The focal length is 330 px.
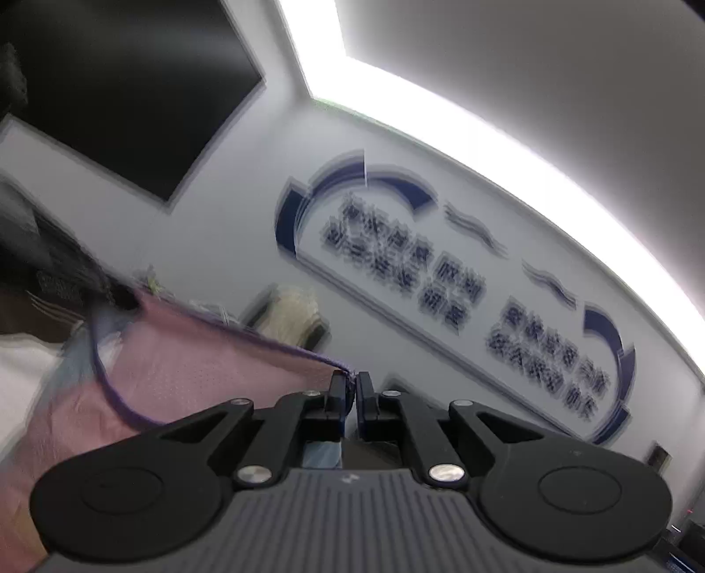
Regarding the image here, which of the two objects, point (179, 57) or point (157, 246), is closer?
point (179, 57)

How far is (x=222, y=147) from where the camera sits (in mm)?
2515

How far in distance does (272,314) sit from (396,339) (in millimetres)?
1137

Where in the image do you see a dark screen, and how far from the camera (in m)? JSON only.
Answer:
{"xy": [132, 88], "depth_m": 1.411}

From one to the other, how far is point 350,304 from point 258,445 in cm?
267.0

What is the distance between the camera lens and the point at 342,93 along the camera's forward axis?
2804 millimetres

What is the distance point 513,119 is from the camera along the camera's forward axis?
2099mm

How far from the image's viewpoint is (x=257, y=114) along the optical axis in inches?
103.80

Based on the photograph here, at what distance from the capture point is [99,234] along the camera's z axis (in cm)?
181.2

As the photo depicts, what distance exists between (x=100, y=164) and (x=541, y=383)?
379.2 centimetres

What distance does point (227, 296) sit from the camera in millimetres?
2840

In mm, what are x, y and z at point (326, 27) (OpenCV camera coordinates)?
(-201, -2251, 2038)

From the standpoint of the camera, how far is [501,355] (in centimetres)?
255.7

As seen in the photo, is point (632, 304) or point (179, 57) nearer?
point (179, 57)

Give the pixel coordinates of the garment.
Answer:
(185,366)

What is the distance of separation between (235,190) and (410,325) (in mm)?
2030

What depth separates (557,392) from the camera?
2451 mm

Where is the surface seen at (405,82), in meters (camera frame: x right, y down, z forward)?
(0.464, -1.850, 2.357)

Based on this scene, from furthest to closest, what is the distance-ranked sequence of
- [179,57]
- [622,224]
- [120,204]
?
[622,224], [120,204], [179,57]
